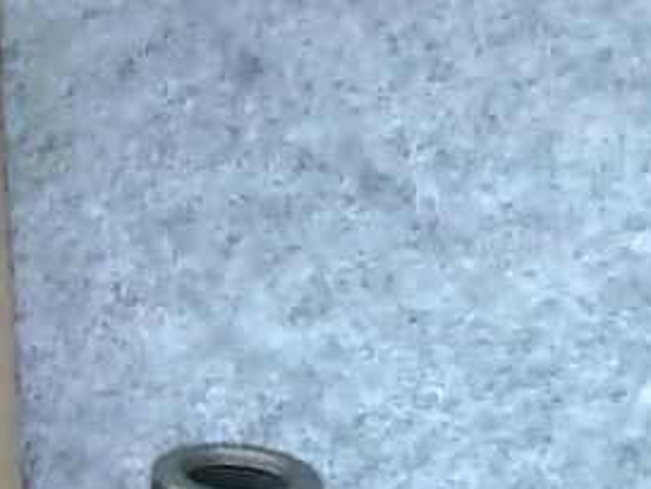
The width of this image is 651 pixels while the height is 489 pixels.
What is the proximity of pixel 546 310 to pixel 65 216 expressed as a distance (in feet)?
0.337

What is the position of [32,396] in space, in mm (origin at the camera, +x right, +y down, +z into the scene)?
(-58, 30, 210)

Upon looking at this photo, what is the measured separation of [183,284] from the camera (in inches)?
8.34

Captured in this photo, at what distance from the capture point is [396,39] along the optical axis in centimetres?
22.3

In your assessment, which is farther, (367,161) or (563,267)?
(367,161)

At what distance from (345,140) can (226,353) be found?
0.161ft

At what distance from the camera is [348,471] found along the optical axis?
0.185 metres

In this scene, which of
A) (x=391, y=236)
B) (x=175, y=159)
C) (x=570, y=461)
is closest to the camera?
(x=570, y=461)

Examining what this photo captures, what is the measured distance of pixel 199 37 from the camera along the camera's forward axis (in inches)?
9.40

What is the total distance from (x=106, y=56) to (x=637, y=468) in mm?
145

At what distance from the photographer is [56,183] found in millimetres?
233

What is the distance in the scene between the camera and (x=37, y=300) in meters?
0.220

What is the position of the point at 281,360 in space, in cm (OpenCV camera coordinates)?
(-0.8, 2.1, 19.8)

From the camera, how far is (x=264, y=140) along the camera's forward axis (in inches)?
8.73

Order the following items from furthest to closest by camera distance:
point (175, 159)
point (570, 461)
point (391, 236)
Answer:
point (175, 159)
point (391, 236)
point (570, 461)

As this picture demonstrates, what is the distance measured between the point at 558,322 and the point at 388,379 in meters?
0.031

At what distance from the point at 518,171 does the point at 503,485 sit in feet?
0.194

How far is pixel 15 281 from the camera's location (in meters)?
0.224

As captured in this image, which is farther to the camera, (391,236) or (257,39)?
(257,39)

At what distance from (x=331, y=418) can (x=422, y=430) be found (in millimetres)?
17

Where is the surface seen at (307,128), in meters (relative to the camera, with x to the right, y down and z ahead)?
(-0.004, -0.023, 0.220)

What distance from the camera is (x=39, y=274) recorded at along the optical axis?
223 millimetres

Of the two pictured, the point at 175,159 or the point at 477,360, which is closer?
the point at 477,360
